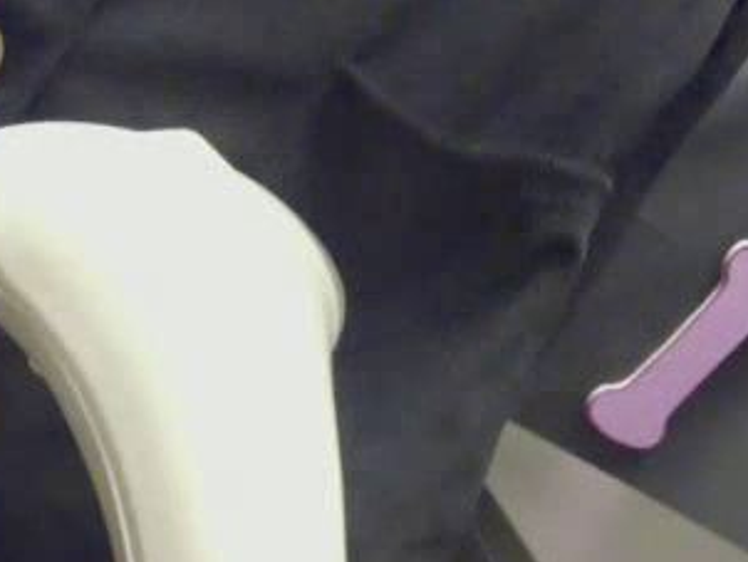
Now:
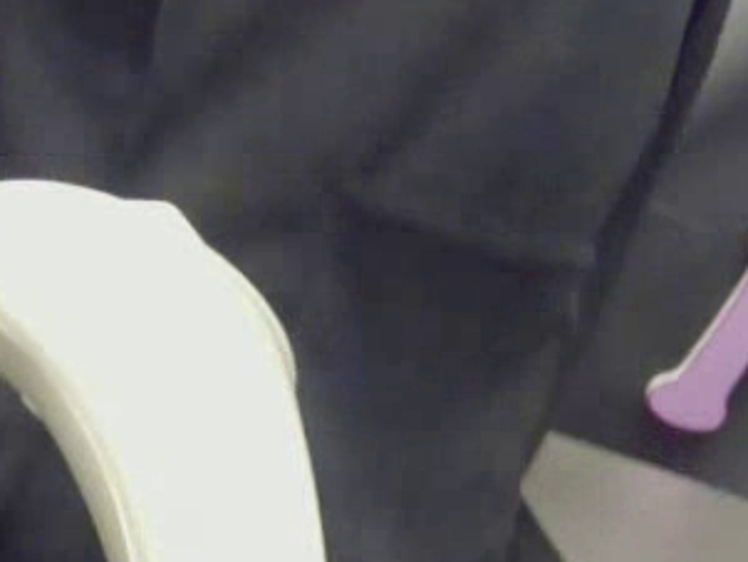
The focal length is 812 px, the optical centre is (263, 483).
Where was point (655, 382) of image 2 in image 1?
[600, 389]
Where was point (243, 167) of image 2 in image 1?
[237, 16]
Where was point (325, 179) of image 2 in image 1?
[324, 47]
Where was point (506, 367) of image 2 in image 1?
[490, 300]
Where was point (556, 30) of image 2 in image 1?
out of view
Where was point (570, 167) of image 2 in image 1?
[602, 86]
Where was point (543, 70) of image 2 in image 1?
out of view
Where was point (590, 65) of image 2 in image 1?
out of view
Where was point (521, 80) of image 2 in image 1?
out of view
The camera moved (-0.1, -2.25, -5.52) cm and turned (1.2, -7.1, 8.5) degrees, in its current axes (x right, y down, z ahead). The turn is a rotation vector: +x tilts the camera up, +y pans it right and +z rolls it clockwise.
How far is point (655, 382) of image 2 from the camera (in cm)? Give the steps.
Match in image 1: (600, 389)
Lens distortion: too large to triangulate
Depth by eye ≈ 79.5 cm
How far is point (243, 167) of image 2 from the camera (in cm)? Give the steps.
Match in image 1: (237, 16)
Lens distortion: too large to triangulate
Depth by eye ≈ 23.6 cm
